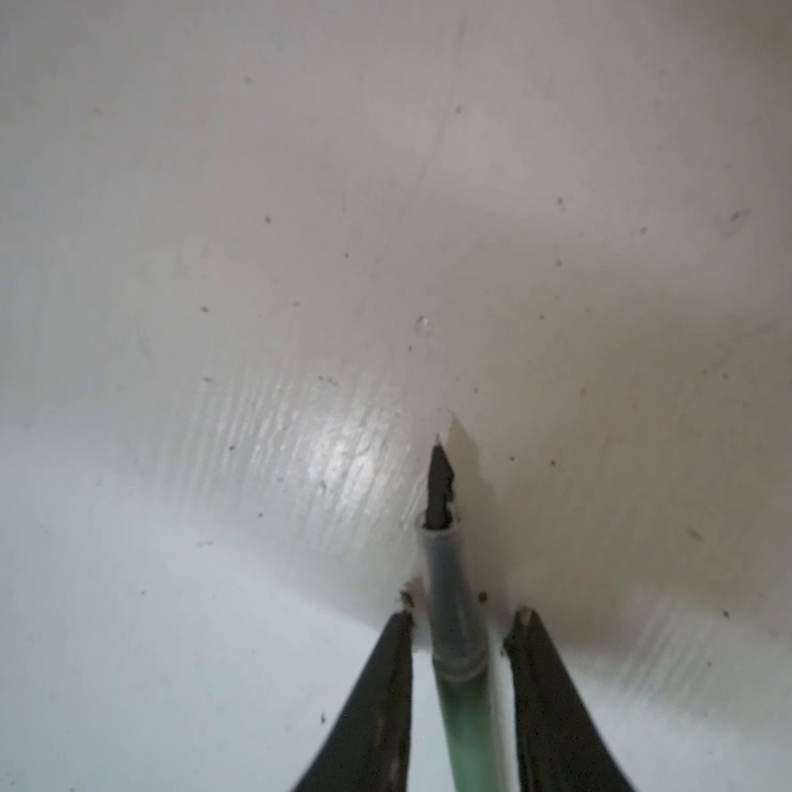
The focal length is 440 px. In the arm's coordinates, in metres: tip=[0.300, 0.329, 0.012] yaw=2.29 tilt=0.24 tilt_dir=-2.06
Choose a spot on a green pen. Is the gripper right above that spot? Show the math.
Green pen: at (468, 720)
Where the gripper would land: (457, 637)
Gap right in the image ≈ 0.002 m
Gap up in the image ≈ -0.020 m
Image right, in the arm's axes = (cos(yaw), sin(yaw)) = (cos(2.29), sin(2.29)) = (-0.659, 0.752)
Image up, in the arm's axes = (-sin(yaw), cos(yaw)) = (-0.752, -0.659)
Move = gap right × image right + gap up × image up = 0.002 × (-0.659, 0.752) + (-0.020) × (-0.752, -0.659) = (0.014, 0.015) m
Goal = tip + move = (0.300, 0.329) + (0.014, 0.015) = (0.314, 0.344) m
Length of the move = √(0.014² + 0.015²) = 0.021 m
Lined up (within 0.02 m)? 0.021 ≥ 0.02, so no
